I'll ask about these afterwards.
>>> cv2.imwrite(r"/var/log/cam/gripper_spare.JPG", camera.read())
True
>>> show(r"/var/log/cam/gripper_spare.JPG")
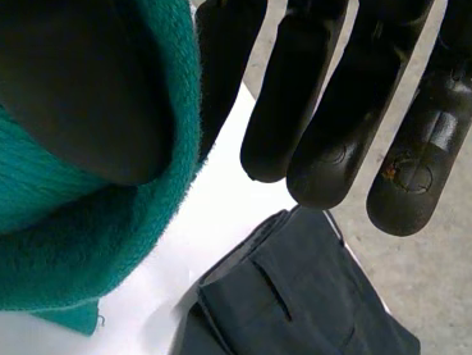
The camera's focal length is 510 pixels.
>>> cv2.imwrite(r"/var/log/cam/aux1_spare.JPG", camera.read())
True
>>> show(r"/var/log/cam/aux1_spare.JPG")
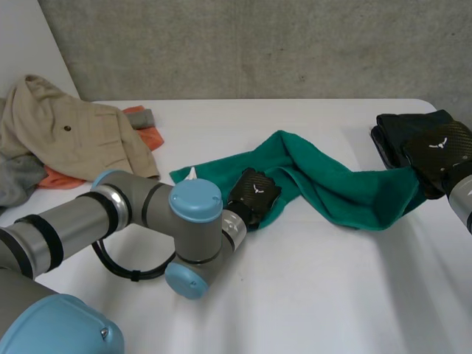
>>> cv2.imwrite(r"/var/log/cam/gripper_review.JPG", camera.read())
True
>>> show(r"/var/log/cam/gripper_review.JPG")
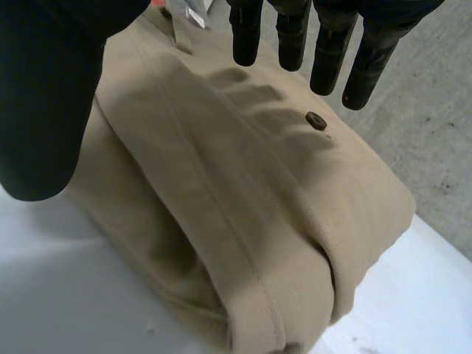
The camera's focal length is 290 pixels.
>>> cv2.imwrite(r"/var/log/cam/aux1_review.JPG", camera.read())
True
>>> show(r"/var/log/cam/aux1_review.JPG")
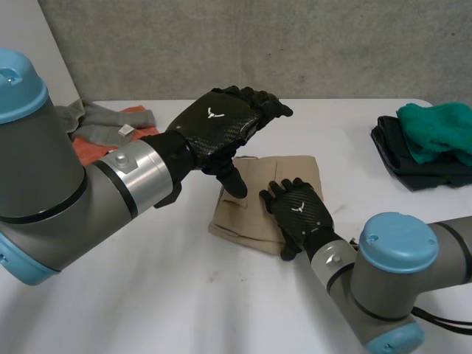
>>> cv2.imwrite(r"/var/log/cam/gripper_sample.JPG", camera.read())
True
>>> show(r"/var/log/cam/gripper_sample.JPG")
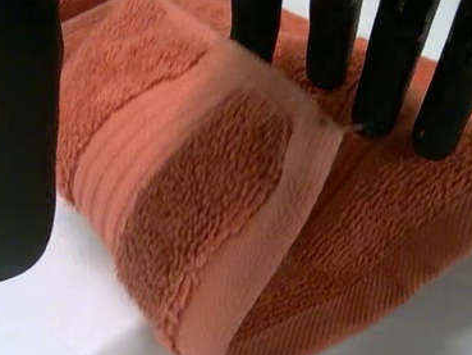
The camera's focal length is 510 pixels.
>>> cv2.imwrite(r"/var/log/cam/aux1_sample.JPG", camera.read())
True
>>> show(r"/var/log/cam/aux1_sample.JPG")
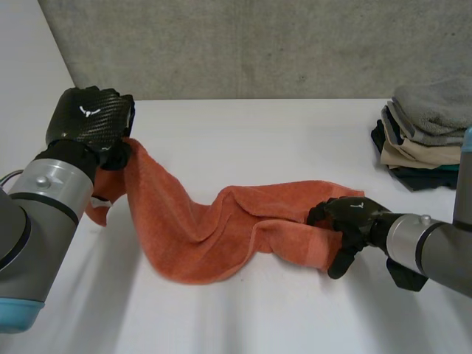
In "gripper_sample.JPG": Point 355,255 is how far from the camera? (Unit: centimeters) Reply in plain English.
The distance from the camera to point 355,255 is 15.7 cm.

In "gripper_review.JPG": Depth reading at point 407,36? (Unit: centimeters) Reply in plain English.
From the look of it, point 407,36 is 58.3 cm from the camera.

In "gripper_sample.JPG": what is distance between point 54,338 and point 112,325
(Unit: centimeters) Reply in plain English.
The distance separating point 54,338 and point 112,325 is roughly 1.9 cm.

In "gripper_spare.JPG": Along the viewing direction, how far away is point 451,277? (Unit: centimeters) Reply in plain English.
The distance between the camera and point 451,277 comes out to 67.8 cm.

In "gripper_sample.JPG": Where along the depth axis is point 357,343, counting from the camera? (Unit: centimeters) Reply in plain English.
From the look of it, point 357,343 is 17.0 cm from the camera.

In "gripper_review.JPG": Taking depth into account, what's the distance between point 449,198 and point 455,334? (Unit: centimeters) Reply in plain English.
Point 449,198 and point 455,334 are 40.2 cm apart.

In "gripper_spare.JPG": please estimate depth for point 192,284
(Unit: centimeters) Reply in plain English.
Point 192,284 lies at roughly 38.4 cm from the camera.

